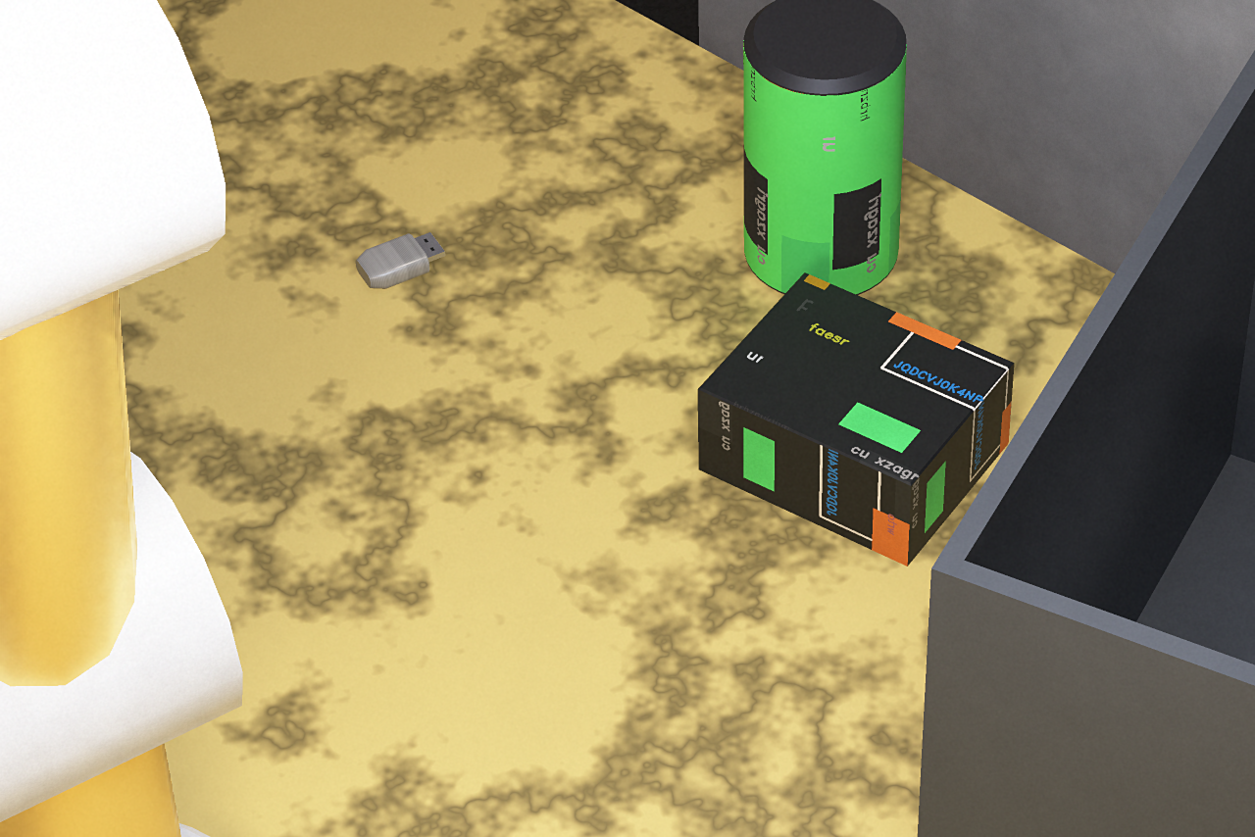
How far into the scene is the box at column 855, row 418, counting from the camera? (Unit: feet)
4.6 feet
camera to the can at column 823, row 142 distance pls
(Unit: feet)
4.8 feet
Give me the depth of the spot at pixel column 635, row 44. (Unit: feet)
5.4 feet
which is nearer, the spot at pixel column 1010, row 632 or the plug at column 398, row 260
the spot at pixel column 1010, row 632
What's farther from the viewpoint: the spot at pixel column 782, row 182 or the spot at pixel column 1159, row 830?
the spot at pixel column 782, row 182
What depth does the camera see the spot at pixel column 241, row 24 at? (Unit: feet)
5.5 feet
The spot at pixel column 598, row 303: less than 10 feet from camera? Return a boolean.
true
